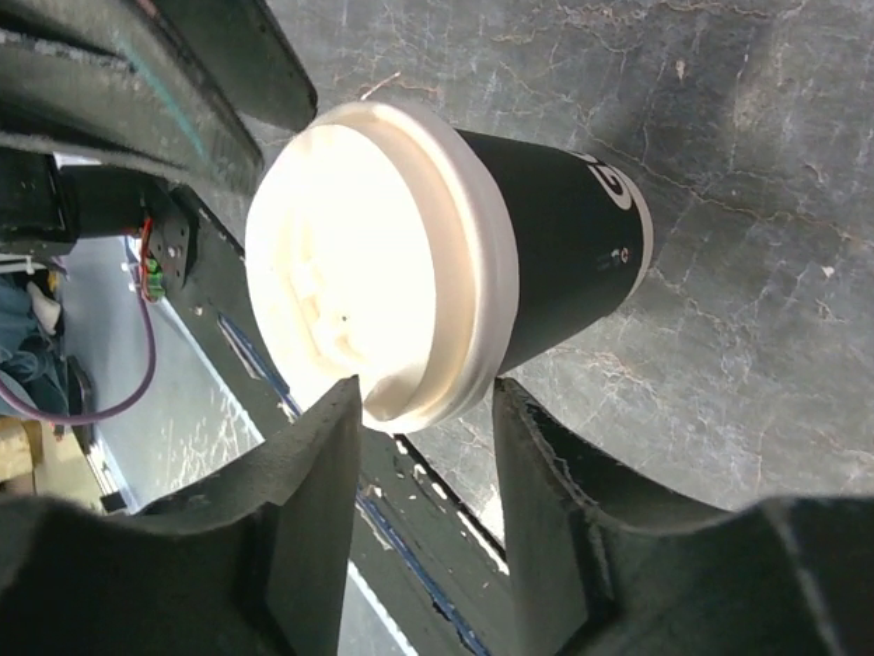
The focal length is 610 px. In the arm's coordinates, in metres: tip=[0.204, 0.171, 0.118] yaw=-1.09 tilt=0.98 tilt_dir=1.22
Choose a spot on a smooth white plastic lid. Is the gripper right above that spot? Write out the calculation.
Smooth white plastic lid: pixel (380, 231)
Spot straight below the gripper: (426, 389)
Error right in the image ≈ -0.008 m
Error up in the image ≈ 0.039 m
Image right, in the arm's axes = (cos(yaw), sin(yaw)) = (cos(-1.09), sin(-1.09)) = (0.462, -0.887)
Image up, in the arm's axes = (-sin(yaw), cos(yaw)) = (0.887, 0.462)
Move = error right × image right + error up × image up = -0.008 × (0.462, -0.887) + 0.039 × (0.887, 0.462) = (0.031, 0.025) m
New position = tip + move = (0.204, 0.171) + (0.031, 0.025) = (0.235, 0.196) m
Length of the move = √(0.031² + 0.025²) = 0.040 m
Lined up (within 0.02 m)? 0.040 ≥ 0.02, so no
